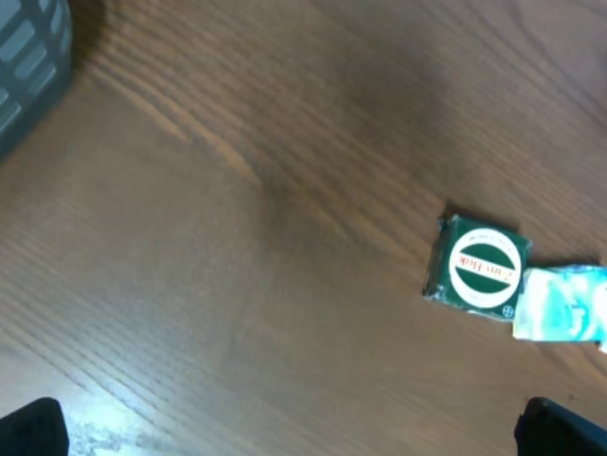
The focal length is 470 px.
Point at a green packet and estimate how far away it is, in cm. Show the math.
Position in the image: (477, 261)
Edge pixels: (466, 311), (486, 224)
Size in pixels = sqrt((486 - 466)^2 + (311 - 224)^2) = 89 px
True size: about 6.4 cm
Distance = focal length * true size / size in pixels = 470 * 6.4 / 89 = 33.8 cm
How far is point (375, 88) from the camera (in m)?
0.36
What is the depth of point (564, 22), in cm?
38.9
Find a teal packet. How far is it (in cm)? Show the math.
Position in the image: (567, 310)
Edge pixels: (568, 267), (568, 341)
Size in pixels = 341 - 267 = 74 px
True size: about 5.3 cm
Distance = focal length * true size / size in pixels = 470 * 5.3 / 74 = 33.7 cm
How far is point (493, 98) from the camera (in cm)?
37.4
